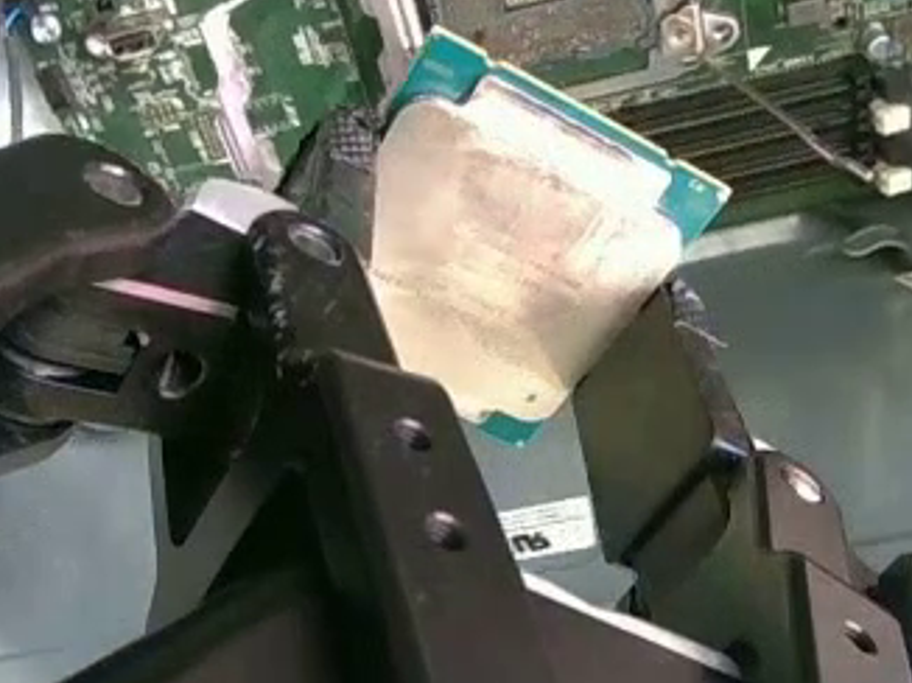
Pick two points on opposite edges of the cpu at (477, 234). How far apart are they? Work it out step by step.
Physical size ≈ 4.0 cm
Edges: (372, 174), (627, 320)
Size in the image = √((627 − 372)² + (320 − 174)²) = 294 px
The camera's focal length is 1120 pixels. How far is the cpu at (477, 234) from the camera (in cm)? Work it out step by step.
Depth = focal length × physical size / size in the image = 1120 × 4.0 / 294 = 15.2 cm
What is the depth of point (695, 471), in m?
0.126
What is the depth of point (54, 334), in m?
0.100
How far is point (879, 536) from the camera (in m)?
0.240
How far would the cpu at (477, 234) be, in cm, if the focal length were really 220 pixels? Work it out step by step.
Depth = focal length × physical size / size in the image = 220 × 4.0 / 294 = 3.0 cm
